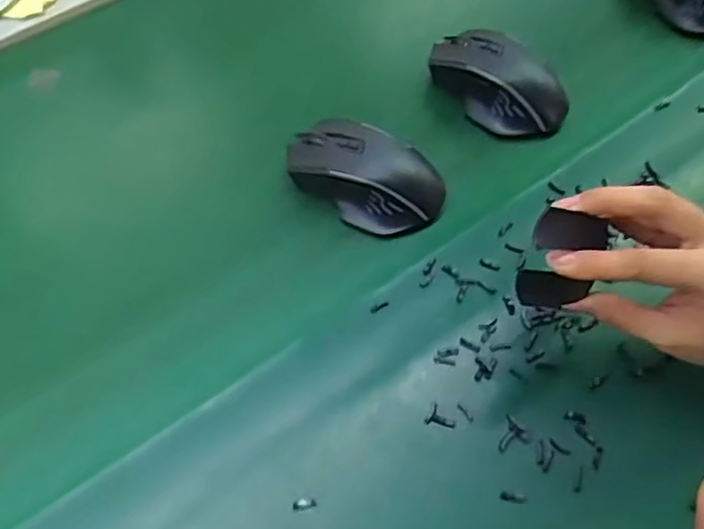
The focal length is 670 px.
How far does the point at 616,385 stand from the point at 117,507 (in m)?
0.30

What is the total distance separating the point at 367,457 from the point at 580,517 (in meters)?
0.12

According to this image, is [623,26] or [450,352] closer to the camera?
[450,352]

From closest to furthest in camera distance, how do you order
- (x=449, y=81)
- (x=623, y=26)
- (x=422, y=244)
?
1. (x=422, y=244)
2. (x=449, y=81)
3. (x=623, y=26)

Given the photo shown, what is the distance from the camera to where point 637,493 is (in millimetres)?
367

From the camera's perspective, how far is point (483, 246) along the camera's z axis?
0.46m

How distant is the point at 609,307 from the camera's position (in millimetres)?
364

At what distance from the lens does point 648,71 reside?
0.54 metres

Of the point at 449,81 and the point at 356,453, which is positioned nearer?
the point at 356,453

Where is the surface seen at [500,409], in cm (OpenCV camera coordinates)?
(8.9, 8.7, 39.9)

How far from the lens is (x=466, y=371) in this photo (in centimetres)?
41.3

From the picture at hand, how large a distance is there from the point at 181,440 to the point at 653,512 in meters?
0.27

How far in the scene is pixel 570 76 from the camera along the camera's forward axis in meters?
0.53

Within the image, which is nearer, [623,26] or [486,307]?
[486,307]

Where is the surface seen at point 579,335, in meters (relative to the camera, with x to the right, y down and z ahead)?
(0.144, 0.045, 0.420)

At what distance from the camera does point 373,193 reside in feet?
1.51

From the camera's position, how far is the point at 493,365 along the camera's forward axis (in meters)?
0.41

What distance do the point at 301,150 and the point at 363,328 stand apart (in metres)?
0.14

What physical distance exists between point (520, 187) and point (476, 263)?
80 millimetres

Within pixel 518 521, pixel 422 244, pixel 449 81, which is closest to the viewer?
pixel 518 521

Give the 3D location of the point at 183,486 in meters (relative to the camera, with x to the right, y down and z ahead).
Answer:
(-0.096, 0.126, 0.379)

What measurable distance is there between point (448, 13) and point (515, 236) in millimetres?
404

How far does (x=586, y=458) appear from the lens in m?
0.38
